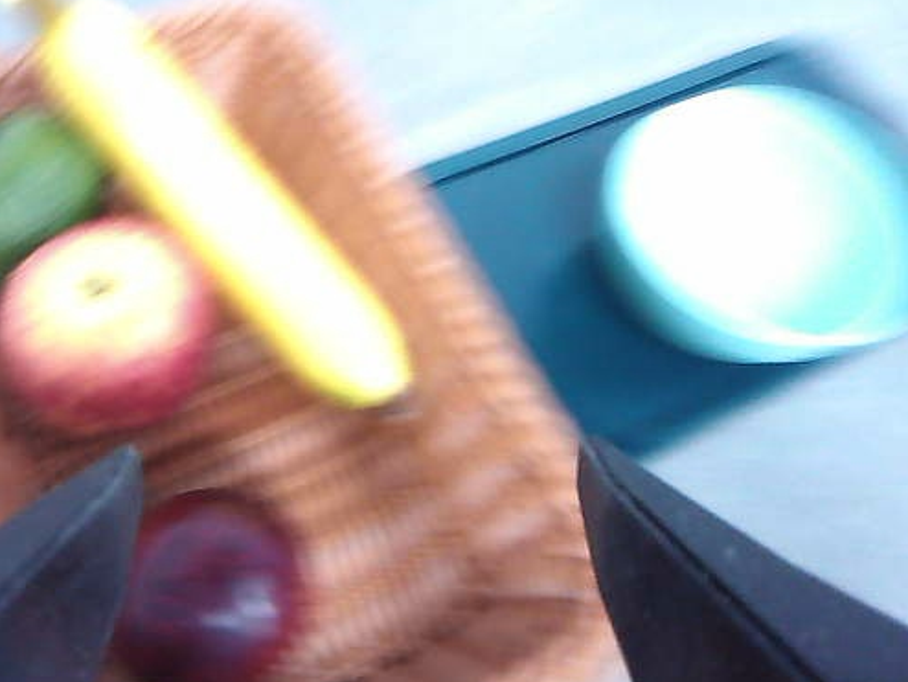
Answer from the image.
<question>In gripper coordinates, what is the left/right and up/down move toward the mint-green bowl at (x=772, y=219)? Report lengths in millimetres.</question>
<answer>It's 189 mm right and 45 mm down in the gripper's frame.</answer>
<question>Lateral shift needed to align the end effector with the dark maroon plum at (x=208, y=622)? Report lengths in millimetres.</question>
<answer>That's 44 mm left.</answer>
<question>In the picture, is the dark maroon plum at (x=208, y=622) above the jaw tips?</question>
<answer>No.</answer>
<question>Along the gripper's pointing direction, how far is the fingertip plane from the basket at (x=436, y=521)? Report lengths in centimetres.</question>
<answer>Around 15.1 cm forward.</answer>
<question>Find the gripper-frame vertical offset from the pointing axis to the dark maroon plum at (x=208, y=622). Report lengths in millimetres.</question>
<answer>Move 105 mm down.</answer>
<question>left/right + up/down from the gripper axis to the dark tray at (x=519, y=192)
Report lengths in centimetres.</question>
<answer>The in-plane displacement from the gripper axis to the dark tray at (x=519, y=192) amounts to 7.4 cm right and 3.6 cm down.</answer>
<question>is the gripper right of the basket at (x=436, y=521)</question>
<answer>No.</answer>
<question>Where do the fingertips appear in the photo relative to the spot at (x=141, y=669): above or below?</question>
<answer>In the photo, the fingertips are above the spot at (x=141, y=669).</answer>
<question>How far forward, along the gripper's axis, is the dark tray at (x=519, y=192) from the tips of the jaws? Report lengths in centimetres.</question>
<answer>I'd say 28.4 cm.</answer>
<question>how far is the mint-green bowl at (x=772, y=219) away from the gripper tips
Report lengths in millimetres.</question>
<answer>approx 331 mm</answer>
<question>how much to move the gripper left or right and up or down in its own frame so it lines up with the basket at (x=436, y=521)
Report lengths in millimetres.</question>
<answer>Aligning the claw with the basket at (x=436, y=521) in the end effector's frame takes 26 mm right and 125 mm down.</answer>
